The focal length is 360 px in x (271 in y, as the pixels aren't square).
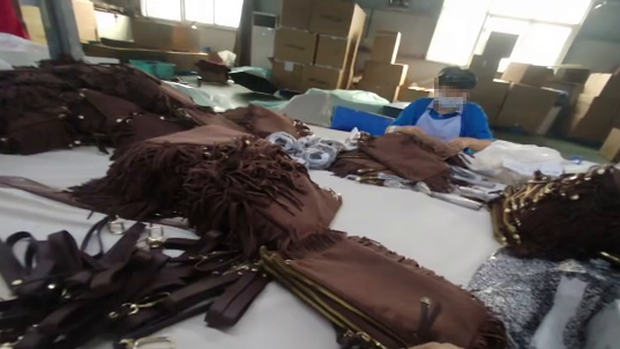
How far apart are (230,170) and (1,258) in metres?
0.382

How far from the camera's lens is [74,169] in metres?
0.974

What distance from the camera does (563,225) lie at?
707 millimetres

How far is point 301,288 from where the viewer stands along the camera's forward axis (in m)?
0.517

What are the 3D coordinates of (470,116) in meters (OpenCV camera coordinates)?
(0.813, -0.382, 1.731)

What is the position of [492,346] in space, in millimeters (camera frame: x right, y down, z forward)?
(246, 307, 433)

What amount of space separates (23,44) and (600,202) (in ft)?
7.697

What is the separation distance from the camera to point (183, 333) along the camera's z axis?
473 millimetres

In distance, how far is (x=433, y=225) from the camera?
2.966 ft

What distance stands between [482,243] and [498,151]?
726 mm

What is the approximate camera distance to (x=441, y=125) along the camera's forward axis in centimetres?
173.9

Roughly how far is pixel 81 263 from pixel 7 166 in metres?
0.584

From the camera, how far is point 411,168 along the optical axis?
1.125 m

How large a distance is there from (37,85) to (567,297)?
144.5 cm

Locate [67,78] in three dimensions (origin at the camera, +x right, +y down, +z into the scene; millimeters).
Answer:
(-699, -370, 1192)

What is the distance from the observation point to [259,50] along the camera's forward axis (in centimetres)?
778.7

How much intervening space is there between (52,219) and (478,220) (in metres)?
0.956

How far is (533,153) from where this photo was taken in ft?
4.431
